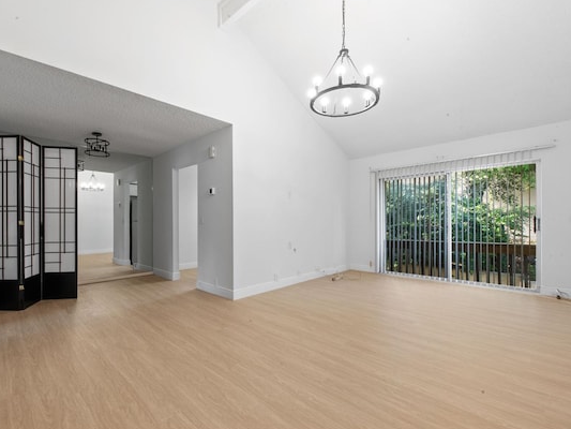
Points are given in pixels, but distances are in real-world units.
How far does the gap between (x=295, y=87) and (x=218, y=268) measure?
376cm

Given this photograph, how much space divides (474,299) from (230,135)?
4.71 m

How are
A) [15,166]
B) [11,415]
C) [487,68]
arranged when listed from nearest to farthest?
[11,415]
[15,166]
[487,68]

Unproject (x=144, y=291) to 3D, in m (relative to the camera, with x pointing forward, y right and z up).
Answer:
(4.86, -2.57, -1.38)

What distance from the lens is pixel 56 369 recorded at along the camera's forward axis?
2220mm

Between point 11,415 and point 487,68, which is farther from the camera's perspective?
point 487,68

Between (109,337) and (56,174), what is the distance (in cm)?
316

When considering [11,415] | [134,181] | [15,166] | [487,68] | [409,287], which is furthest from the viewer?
[134,181]

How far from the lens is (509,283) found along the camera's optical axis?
5.61 meters

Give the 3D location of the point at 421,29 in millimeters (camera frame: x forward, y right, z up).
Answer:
(4146, 1881, 2587)

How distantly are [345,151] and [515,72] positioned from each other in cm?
345

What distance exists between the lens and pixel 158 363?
2400 millimetres

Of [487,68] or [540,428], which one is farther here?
[487,68]

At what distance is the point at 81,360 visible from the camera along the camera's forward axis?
2.38 m

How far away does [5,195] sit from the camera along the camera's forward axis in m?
3.70

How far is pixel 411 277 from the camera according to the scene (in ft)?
21.2

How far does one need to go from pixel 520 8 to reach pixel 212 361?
5.31m

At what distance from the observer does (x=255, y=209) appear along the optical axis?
486cm

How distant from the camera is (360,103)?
5598mm

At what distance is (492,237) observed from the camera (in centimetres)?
581

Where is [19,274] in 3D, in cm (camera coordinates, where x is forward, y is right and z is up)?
(371, -380, -85)

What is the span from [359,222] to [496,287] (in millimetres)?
2943

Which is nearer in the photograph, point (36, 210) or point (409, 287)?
point (36, 210)
